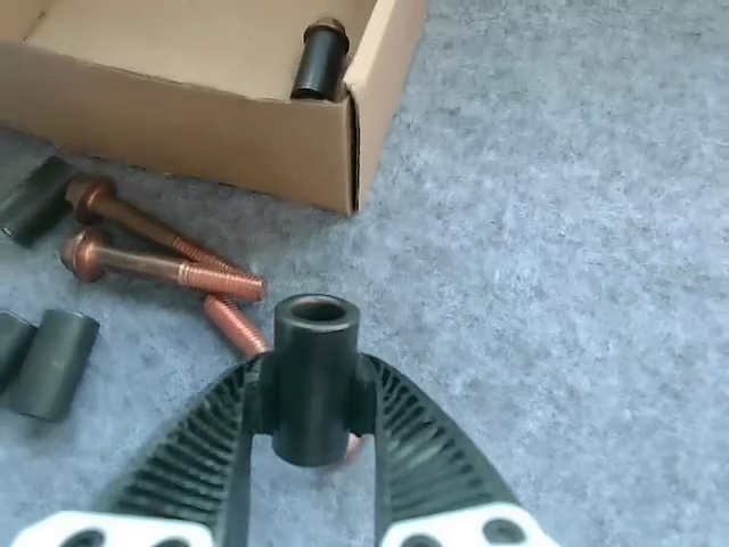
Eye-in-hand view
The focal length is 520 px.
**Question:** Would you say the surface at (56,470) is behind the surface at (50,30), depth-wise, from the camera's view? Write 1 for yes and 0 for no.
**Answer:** 0

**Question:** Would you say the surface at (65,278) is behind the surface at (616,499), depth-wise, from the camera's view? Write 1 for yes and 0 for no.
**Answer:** 1

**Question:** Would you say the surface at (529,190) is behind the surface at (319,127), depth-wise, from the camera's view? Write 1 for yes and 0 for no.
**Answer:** 1

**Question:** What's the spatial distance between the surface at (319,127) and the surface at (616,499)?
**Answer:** 14.5 cm

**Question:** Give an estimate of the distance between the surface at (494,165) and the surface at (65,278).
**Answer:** 17.1 cm

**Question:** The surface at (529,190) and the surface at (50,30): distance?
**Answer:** 23.4 cm

